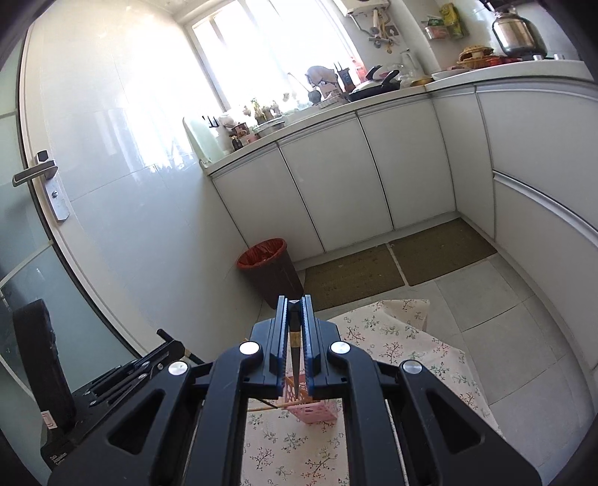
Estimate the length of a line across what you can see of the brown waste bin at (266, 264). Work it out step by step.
True size ≈ 21.8 cm
Opposite edges: (250, 282), (293, 265)
Apparent size = √((293 − 250)² + (282 − 265)²) = 46 px
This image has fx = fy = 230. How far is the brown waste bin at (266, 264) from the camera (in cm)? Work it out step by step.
Depth = focal length × true size / apparent size = 230 × 21.8 / 46 = 109.0 cm
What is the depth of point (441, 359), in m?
0.353
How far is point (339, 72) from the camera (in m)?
1.199
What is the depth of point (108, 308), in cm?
35.5
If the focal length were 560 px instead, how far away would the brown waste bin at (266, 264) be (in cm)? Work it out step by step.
Depth = focal length × true size / apparent size = 560 × 21.8 / 46 = 265.4 cm
